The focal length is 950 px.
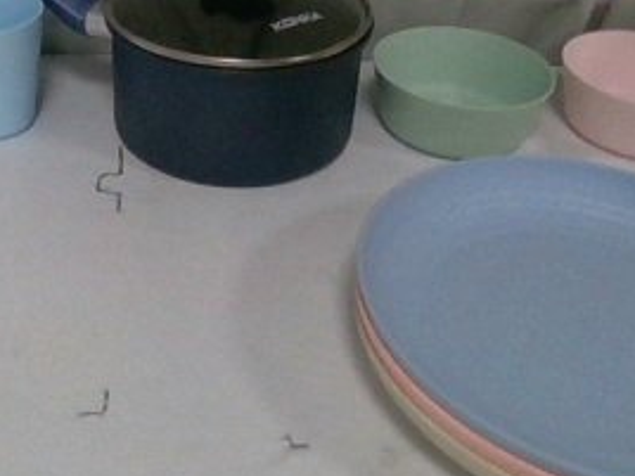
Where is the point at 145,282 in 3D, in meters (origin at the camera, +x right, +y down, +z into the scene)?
(-0.091, 0.024, 0.498)

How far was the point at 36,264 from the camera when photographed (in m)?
0.50

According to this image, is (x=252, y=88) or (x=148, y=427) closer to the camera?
(x=148, y=427)

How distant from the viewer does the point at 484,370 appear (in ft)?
1.52

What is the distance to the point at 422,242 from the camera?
51.2 cm

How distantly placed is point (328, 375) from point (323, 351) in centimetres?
1.6

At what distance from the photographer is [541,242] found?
54.4cm

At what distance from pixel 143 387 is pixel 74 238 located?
0.12 m

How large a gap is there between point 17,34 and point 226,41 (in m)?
0.13

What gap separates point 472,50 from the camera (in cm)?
69.1

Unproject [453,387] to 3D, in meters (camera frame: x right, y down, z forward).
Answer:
(0.059, 0.066, 0.451)

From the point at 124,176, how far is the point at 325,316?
167mm

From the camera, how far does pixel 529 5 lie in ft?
2.33

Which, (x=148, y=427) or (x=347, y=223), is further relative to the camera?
(x=347, y=223)

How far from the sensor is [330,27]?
1.840 feet

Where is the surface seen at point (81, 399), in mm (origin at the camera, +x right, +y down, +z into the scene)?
(-107, 73, 429)

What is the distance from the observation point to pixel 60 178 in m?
0.57

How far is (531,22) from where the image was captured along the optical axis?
0.72 metres

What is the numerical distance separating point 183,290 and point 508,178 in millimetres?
193

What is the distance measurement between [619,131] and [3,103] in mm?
403
